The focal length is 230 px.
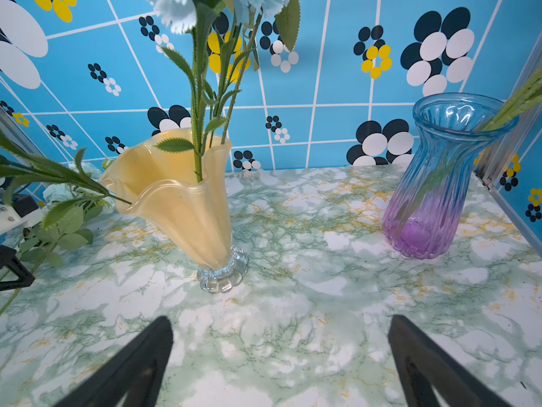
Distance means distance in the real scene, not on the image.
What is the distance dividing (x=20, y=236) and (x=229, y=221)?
55.2 centimetres

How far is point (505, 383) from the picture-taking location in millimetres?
260

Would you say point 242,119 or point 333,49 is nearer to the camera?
point 333,49

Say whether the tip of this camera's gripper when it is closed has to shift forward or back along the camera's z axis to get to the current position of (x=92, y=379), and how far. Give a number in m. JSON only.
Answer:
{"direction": "back", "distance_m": 0.035}

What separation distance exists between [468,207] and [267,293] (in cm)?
42.9

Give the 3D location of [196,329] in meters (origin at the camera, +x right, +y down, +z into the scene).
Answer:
(-0.112, 0.177, 0.348)

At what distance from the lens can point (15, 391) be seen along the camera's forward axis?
322 mm

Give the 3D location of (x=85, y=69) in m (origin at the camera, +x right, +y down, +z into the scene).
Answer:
(-0.412, -0.278, 0.504)

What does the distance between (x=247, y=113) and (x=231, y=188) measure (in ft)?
0.579

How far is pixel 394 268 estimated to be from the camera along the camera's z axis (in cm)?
37.9

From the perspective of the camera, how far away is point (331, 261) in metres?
0.401

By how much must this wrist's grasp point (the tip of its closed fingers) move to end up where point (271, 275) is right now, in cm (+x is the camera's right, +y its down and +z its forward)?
(0.0, 6.8, 30.0)

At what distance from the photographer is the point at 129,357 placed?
2.76 inches

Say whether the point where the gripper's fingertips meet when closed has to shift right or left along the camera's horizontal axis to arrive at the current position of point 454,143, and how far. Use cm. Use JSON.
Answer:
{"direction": "right", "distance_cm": 21.4}

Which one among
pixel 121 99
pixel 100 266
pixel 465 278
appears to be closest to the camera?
pixel 465 278

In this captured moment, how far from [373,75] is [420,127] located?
234 mm

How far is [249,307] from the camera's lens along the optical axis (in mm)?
363

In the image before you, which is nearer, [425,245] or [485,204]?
[425,245]

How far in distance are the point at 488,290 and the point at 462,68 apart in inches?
14.64

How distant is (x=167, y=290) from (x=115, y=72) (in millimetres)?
454

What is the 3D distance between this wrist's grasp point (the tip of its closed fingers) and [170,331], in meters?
0.044

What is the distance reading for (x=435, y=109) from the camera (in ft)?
0.986

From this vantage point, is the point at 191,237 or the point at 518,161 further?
the point at 518,161

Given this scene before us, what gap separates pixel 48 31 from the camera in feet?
1.527

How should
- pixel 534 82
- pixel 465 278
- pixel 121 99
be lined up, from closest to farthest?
pixel 534 82, pixel 465 278, pixel 121 99

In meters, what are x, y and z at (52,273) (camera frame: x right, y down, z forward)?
(-0.430, 0.129, 0.457)

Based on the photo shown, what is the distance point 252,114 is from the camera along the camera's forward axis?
0.529 m
